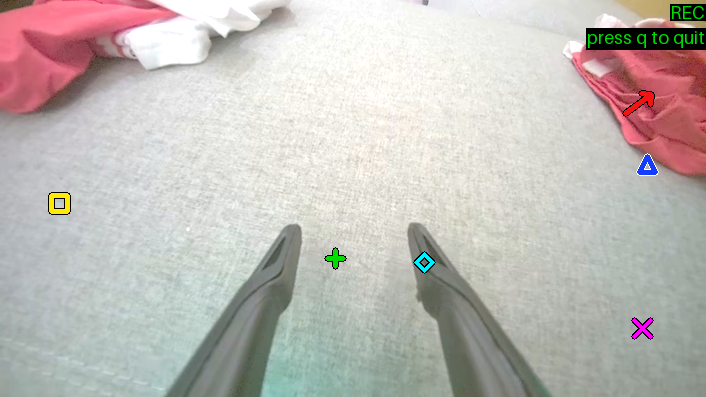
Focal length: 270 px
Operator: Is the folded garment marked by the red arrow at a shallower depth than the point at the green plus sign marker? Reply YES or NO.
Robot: NO
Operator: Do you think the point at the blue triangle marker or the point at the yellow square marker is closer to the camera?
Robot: point at the yellow square marker
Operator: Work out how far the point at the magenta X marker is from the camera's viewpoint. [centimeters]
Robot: 10.2
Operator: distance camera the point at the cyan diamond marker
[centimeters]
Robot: 8.3
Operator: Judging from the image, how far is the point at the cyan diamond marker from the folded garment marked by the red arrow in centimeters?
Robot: 21.8
